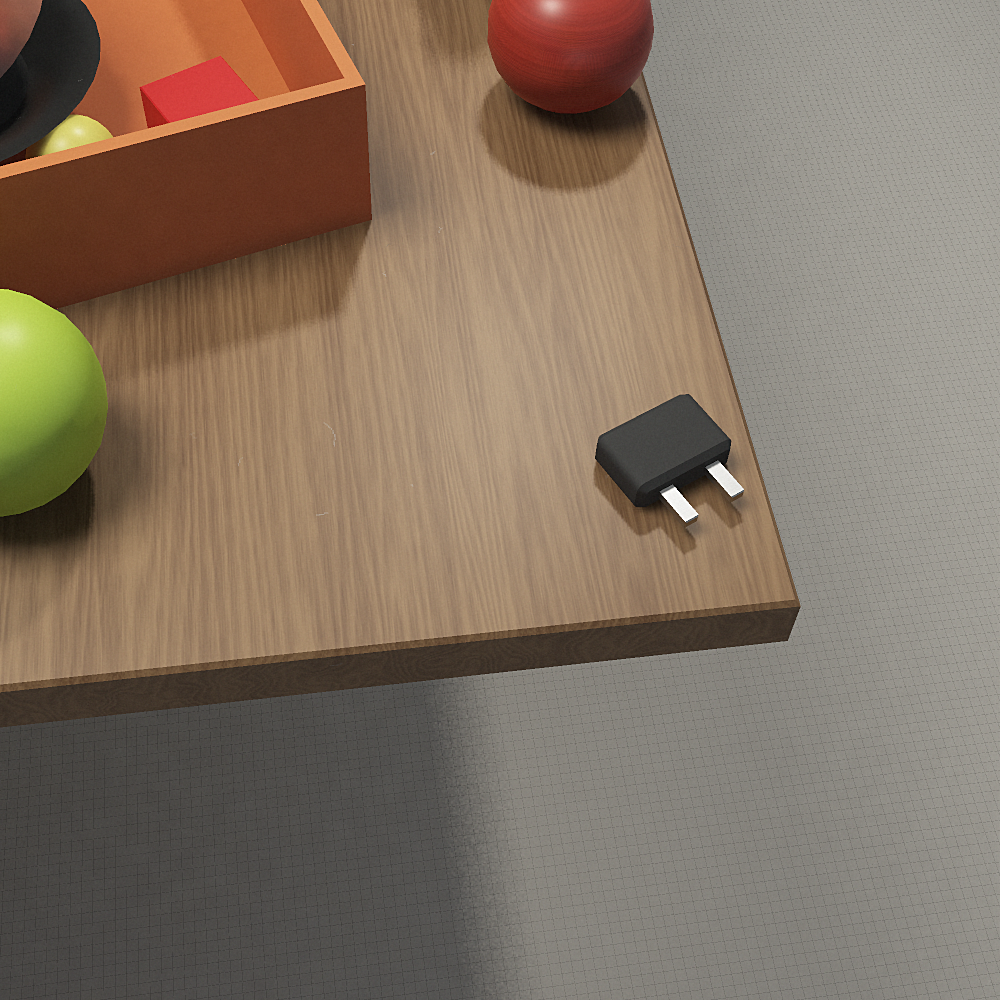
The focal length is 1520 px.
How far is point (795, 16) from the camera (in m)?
2.163
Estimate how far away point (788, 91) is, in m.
2.069
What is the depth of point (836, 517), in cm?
166.6
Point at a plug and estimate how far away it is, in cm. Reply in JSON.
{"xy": [668, 456], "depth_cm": 58.3}
